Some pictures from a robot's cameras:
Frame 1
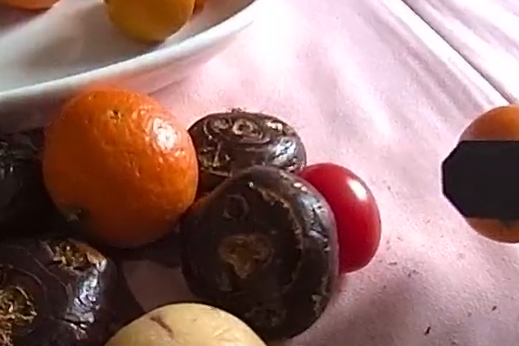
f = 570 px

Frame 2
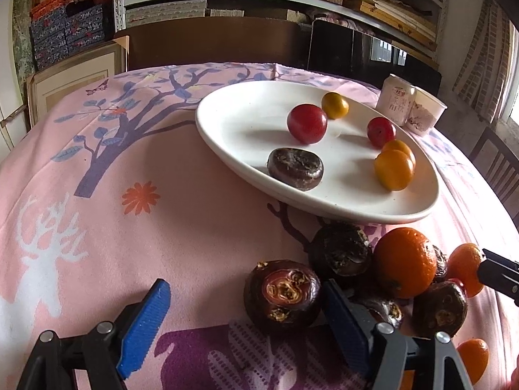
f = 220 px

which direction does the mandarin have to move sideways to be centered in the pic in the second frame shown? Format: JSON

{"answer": "left"}

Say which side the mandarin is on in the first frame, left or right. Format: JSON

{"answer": "left"}

